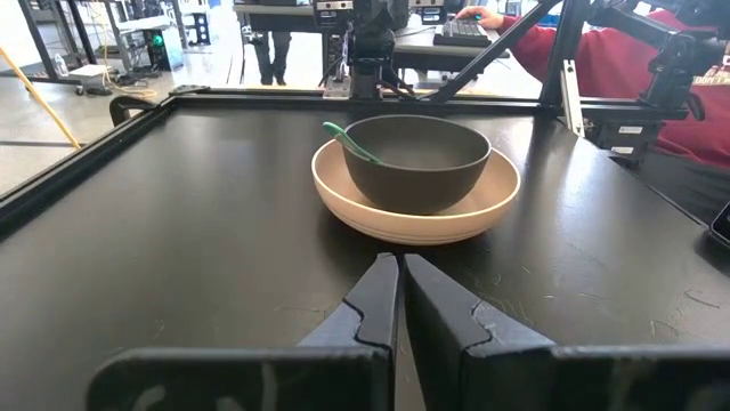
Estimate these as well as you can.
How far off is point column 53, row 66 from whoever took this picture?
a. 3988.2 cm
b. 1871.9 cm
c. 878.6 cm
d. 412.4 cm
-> d
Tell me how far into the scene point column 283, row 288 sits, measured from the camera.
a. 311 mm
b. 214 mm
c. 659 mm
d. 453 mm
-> a
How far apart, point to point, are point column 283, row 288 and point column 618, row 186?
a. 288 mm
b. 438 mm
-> b
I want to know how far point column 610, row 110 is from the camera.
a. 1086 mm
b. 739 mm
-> b
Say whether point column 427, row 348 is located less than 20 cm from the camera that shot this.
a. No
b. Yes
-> b
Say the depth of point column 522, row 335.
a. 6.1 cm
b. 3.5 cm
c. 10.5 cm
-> a
